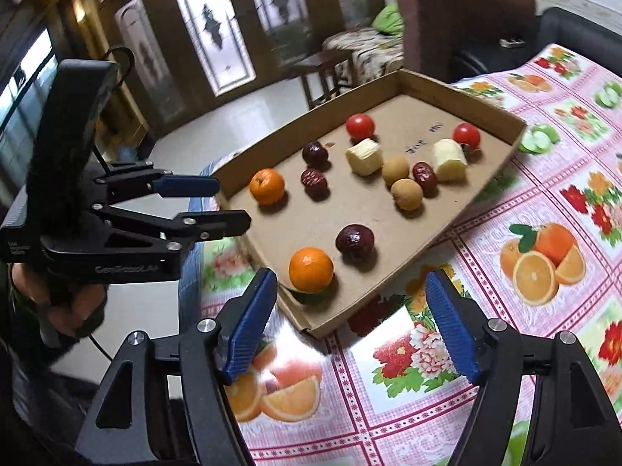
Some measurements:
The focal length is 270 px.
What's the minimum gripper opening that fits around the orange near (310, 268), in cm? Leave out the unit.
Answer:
3.2
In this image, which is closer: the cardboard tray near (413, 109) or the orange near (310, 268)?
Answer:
orange
